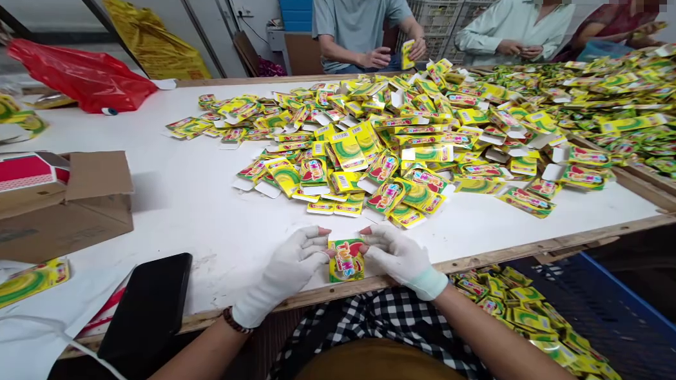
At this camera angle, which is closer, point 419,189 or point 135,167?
point 419,189

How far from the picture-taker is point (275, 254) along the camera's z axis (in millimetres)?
283

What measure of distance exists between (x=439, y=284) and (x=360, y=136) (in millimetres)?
392

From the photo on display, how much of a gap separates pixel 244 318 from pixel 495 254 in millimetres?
395

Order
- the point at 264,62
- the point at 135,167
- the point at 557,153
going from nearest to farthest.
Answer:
the point at 557,153
the point at 135,167
the point at 264,62

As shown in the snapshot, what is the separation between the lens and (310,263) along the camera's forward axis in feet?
0.92

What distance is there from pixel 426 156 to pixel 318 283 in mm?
407

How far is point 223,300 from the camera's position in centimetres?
31.9

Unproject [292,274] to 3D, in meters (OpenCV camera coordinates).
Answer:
(-0.055, 0.139, 0.252)

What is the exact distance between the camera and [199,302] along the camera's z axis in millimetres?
320

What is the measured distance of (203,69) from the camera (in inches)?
76.67

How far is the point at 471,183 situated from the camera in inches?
17.56

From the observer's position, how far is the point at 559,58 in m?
1.41

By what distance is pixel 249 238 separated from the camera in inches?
15.60

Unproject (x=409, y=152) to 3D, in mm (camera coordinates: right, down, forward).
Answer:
(163, -112, 459)

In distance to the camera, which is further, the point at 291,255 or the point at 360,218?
the point at 360,218

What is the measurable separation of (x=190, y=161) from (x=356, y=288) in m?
0.59

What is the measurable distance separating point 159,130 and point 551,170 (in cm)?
113.7

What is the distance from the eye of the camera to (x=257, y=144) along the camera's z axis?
624mm

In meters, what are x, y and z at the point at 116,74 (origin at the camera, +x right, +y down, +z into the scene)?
(-0.755, -0.527, 0.770)

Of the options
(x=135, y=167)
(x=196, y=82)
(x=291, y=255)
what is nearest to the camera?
(x=291, y=255)

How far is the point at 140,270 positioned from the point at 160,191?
0.835 feet

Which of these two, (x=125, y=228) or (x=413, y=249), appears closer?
(x=413, y=249)
